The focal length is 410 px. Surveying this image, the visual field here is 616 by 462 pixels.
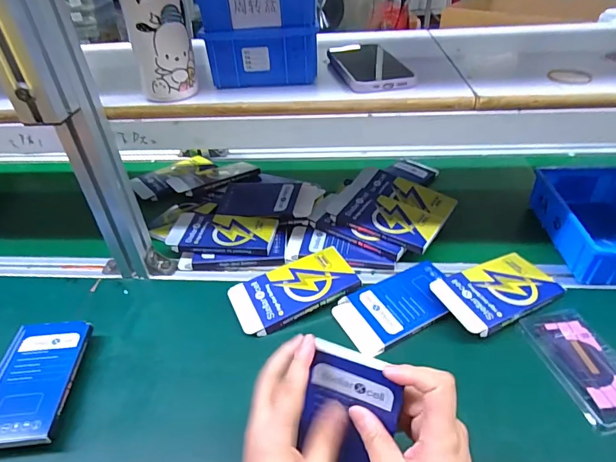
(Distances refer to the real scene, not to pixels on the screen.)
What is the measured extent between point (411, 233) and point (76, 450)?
457 millimetres

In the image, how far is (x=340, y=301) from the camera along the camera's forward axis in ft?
1.650

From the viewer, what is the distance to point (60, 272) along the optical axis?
0.575 metres

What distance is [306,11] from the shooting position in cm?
43.7

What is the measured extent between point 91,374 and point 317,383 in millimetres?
280

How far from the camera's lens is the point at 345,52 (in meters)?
0.549

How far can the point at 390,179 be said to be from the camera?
0.659 meters

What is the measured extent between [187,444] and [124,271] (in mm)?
262

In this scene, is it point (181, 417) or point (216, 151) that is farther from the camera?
point (216, 151)

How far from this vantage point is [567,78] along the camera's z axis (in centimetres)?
45.8

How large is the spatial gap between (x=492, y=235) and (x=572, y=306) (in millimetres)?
323

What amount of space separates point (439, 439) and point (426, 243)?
0.306 metres

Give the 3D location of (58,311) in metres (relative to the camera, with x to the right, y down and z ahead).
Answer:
(-0.327, 0.105, 0.522)

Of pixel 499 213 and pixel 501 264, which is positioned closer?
pixel 501 264

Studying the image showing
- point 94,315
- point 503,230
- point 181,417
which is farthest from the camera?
point 503,230

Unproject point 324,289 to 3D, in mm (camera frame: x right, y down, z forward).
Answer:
(21, 74, 510)

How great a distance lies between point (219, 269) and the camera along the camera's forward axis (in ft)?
1.905

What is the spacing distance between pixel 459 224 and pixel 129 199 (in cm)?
62.8

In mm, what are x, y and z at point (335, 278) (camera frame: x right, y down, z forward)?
(35, 61, 520)

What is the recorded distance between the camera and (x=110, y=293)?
545 millimetres

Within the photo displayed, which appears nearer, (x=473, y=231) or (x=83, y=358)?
(x=83, y=358)

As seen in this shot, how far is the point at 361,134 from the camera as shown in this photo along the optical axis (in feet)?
2.983

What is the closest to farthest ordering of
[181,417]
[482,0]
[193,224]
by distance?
1. [181,417]
2. [193,224]
3. [482,0]
